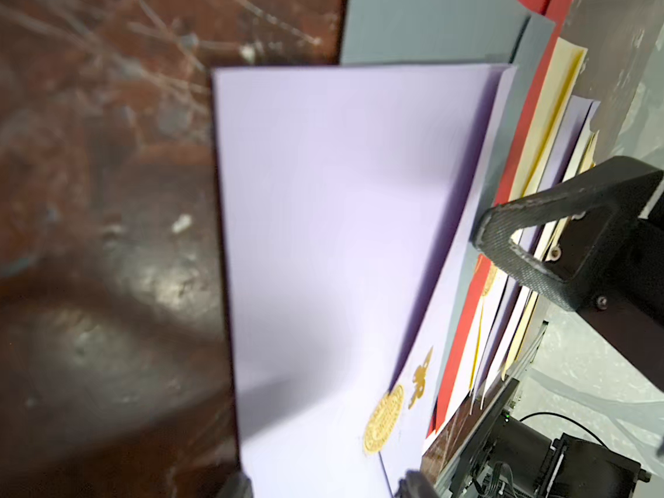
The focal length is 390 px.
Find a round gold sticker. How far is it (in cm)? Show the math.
Position in the image: (379, 428)
Edge pixels: (367, 453), (400, 386)
Apparent size = sqrt((400 - 367)**2 + (453 - 386)**2) = 75 px
Physical size ~ 2.8 cm
Distance = focal length * physical size / apparent size = 390 * 2.8 / 75 = 14.6 cm
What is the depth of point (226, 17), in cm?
5.4
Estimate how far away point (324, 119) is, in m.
0.074
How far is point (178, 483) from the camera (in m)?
0.080
